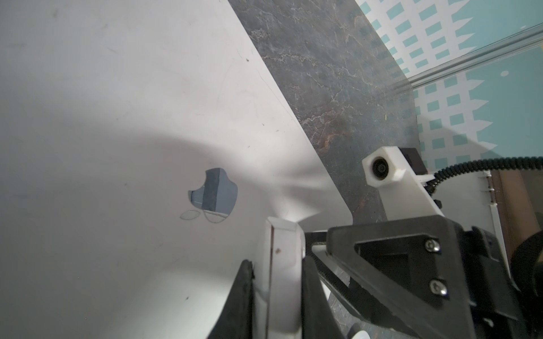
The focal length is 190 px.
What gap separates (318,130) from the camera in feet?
0.78

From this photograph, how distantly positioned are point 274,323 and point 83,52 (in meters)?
0.14

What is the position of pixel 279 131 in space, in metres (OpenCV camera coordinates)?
(0.005, -0.028, 0.169)

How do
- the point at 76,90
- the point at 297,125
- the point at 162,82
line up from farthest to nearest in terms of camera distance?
the point at 297,125 → the point at 162,82 → the point at 76,90

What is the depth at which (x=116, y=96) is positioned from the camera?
0.10 meters

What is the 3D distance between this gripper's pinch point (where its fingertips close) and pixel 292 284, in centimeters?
2.6

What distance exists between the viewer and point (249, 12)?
0.602 feet

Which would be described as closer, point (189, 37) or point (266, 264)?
point (266, 264)

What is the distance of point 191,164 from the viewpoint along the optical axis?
116 millimetres

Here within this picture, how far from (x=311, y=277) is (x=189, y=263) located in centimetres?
7.3

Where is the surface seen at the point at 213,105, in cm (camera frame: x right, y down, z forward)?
(-4.2, -3.8, 13.0)

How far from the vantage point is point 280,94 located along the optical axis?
0.18 m

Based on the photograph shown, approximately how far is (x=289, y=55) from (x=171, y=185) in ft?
0.61

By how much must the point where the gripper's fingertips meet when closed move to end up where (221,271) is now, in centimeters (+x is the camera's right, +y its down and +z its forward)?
(-3.4, 1.4, 2.7)

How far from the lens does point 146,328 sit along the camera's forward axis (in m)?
0.09

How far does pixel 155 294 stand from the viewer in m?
0.10

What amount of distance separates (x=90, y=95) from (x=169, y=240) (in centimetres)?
7.6

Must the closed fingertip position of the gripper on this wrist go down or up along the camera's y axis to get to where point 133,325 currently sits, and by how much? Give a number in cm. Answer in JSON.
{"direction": "down", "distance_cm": 2.2}

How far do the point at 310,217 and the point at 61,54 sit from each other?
189 millimetres

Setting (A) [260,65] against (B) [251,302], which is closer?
(B) [251,302]

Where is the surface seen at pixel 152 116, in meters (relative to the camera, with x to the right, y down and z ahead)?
(-0.067, -0.025, 0.105)

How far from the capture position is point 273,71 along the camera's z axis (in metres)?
0.19

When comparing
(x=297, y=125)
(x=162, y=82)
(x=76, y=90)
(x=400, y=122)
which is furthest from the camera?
(x=400, y=122)

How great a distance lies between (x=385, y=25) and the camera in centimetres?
48.1

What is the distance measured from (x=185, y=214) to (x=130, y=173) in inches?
1.35

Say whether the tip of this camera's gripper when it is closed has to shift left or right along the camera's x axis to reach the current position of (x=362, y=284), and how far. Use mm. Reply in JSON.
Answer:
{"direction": "right", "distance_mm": 51}

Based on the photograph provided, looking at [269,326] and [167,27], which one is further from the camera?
[167,27]
